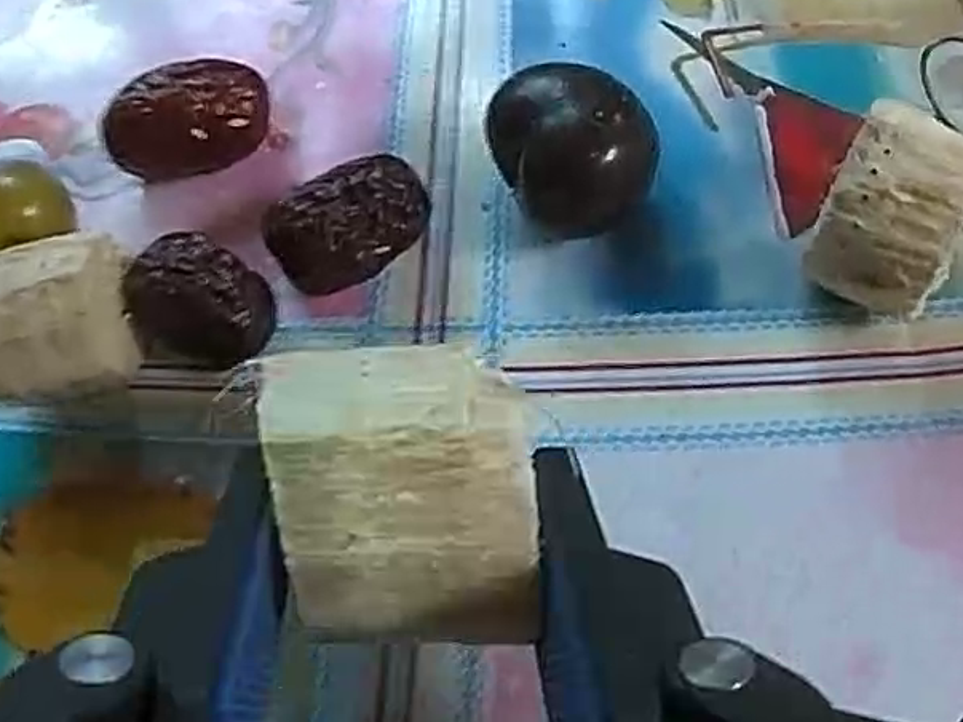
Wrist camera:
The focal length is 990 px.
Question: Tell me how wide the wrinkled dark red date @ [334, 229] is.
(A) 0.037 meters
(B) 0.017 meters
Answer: B

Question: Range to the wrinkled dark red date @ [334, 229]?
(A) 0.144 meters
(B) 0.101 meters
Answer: A

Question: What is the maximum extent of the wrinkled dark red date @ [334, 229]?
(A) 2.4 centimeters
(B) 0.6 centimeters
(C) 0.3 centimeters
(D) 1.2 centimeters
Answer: A

